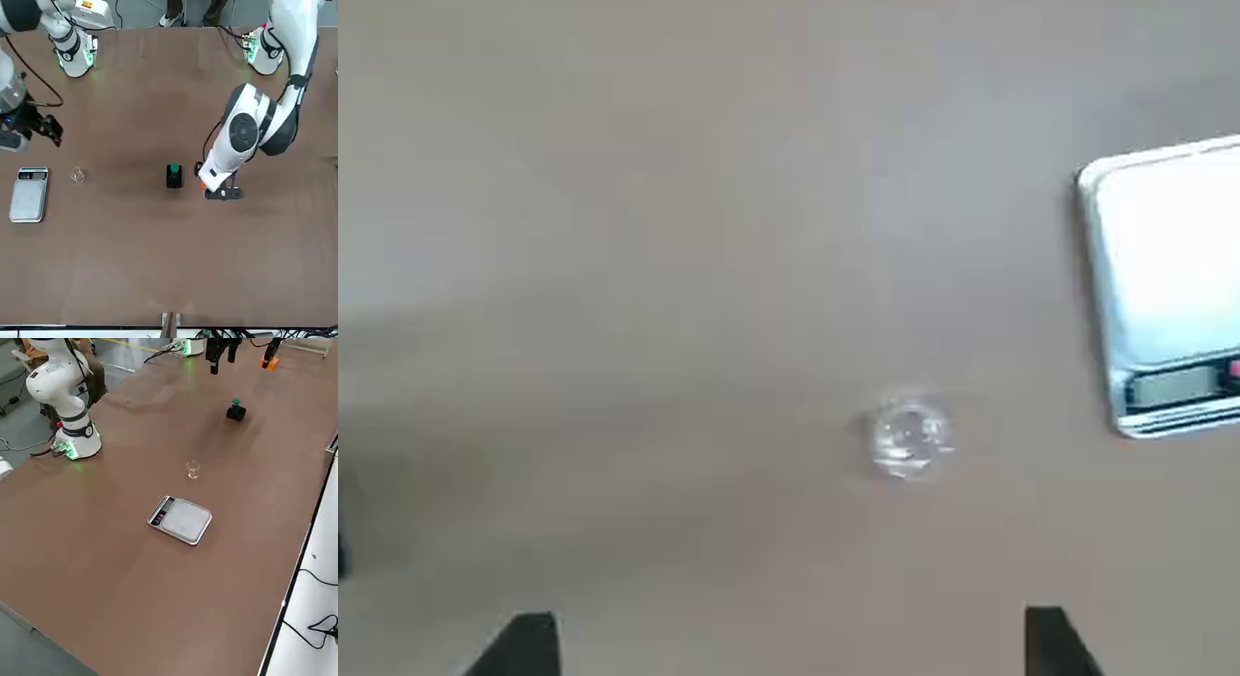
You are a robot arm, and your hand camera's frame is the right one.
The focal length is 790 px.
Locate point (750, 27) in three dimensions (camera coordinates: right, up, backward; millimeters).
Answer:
(-27, 220, -560)

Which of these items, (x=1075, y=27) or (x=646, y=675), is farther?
(x=646, y=675)

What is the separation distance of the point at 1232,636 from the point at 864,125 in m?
0.476

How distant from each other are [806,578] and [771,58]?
38.2 centimetres

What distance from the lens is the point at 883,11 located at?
55.4cm

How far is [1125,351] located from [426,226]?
50.8cm

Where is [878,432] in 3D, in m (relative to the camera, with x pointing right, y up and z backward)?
(0.067, -0.070, -0.580)

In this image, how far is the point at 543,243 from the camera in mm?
582

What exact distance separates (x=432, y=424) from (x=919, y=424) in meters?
0.359

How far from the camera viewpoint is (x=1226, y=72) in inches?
21.39

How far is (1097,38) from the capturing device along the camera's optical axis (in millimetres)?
547

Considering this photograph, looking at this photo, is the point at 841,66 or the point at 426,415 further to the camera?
the point at 426,415

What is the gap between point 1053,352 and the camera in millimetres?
568

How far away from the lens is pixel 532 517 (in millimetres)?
600

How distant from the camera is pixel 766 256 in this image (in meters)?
0.574

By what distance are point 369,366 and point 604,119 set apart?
25.1cm

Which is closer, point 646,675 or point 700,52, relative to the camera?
point 700,52

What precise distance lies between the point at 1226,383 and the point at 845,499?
11.35 inches

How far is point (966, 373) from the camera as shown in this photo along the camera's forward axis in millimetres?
573

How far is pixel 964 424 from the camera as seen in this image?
576 millimetres

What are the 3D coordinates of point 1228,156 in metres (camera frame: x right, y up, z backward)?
(0.302, 0.126, -0.520)
